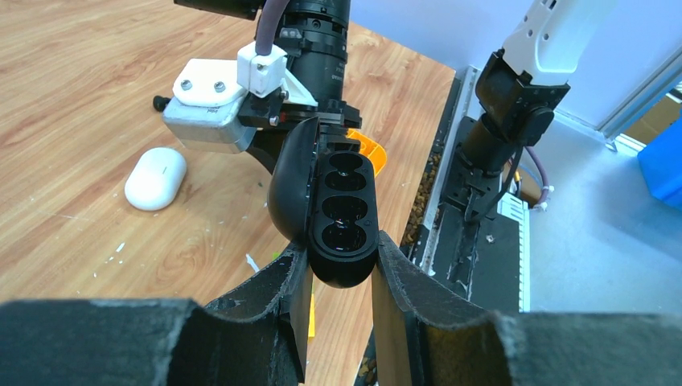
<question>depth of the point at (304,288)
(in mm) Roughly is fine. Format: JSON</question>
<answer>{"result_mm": 99}</answer>
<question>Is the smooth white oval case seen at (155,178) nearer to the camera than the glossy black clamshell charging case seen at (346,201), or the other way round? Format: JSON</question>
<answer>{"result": "glossy black clamshell charging case"}</answer>
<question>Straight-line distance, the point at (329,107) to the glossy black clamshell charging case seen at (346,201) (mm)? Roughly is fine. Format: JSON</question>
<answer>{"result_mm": 115}</answer>
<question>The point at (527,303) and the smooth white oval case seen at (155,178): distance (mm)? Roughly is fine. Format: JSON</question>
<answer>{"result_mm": 373}</answer>
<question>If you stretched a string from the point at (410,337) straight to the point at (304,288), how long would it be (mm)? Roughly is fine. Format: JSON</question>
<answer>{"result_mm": 43}</answer>
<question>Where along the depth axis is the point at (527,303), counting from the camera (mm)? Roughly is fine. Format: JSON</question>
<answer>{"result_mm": 352}</answer>
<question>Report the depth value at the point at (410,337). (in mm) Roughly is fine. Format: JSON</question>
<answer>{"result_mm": 63}</answer>
